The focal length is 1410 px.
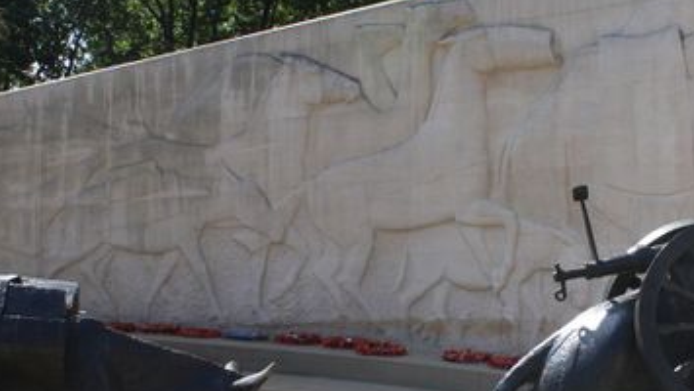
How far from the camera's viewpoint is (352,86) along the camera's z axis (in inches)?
583

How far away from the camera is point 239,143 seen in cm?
1586

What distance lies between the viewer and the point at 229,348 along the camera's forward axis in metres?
15.0

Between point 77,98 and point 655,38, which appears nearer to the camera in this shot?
point 655,38

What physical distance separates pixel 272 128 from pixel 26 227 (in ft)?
12.6

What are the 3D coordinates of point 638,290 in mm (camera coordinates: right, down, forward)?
(1296, 422, 6204)

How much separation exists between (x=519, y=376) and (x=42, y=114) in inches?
479

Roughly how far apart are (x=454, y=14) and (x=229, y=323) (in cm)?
457

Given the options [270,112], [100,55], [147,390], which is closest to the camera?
[147,390]

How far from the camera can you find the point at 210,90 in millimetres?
16219

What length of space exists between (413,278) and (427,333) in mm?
577

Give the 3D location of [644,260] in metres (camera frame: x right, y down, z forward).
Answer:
(1.31, 0.29, 6.14)

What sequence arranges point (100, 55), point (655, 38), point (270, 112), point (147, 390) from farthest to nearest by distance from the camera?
1. point (100, 55)
2. point (270, 112)
3. point (655, 38)
4. point (147, 390)

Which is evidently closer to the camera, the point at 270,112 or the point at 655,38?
the point at 655,38

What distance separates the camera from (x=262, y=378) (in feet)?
22.2

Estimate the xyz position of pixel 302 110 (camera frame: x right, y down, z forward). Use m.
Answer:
(-0.47, -0.90, 15.29)

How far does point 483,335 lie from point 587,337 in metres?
7.34

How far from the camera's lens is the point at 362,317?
578 inches

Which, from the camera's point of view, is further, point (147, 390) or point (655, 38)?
point (655, 38)

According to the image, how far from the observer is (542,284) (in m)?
12.8

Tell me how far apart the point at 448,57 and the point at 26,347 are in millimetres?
7779

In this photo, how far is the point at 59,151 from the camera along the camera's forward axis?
17443 millimetres

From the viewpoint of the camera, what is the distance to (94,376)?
6.96 m
